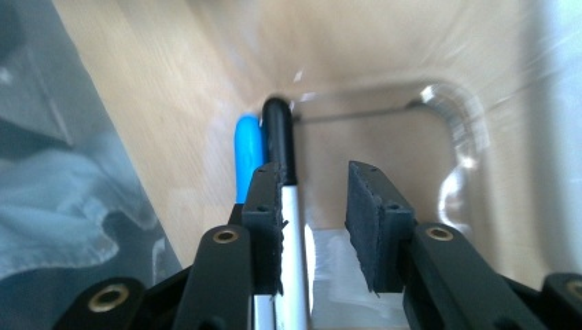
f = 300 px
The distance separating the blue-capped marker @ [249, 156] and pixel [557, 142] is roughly 14.4 centimeters.
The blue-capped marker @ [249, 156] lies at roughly 15.3 centimeters from the camera.
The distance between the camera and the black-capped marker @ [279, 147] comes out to 15.5 centimeters.
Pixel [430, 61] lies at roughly 15.6 centimeters from the camera.
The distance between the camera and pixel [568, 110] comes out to 13.2 centimeters.
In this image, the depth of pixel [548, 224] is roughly 13.8 centimeters.
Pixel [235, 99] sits 17.6 centimeters from the camera.
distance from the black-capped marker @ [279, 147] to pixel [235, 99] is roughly 4.5 centimeters
